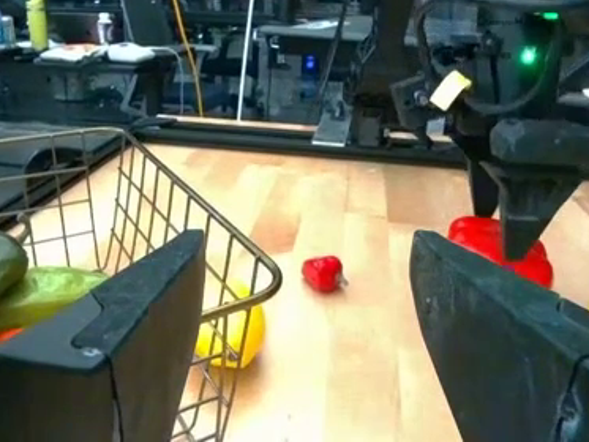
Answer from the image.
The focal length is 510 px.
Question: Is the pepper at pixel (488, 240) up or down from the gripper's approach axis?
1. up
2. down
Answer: 2.

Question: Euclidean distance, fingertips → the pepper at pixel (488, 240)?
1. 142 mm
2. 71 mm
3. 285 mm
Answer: 3.

